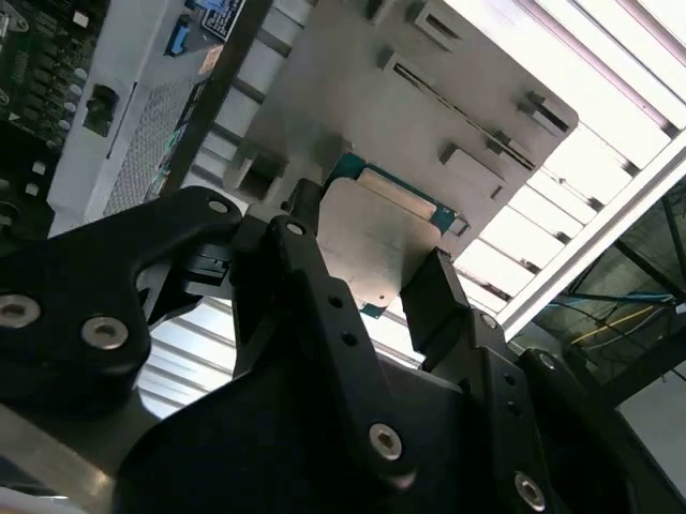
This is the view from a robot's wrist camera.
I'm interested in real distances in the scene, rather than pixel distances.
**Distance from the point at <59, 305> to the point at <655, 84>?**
approx. 417 millimetres

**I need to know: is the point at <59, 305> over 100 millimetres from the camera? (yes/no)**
no

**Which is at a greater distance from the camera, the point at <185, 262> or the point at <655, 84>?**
the point at <655, 84>

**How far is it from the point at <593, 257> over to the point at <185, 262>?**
approx. 413 millimetres

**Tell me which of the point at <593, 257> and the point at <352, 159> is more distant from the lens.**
the point at <593, 257>

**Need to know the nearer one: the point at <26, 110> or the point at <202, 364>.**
the point at <26, 110>

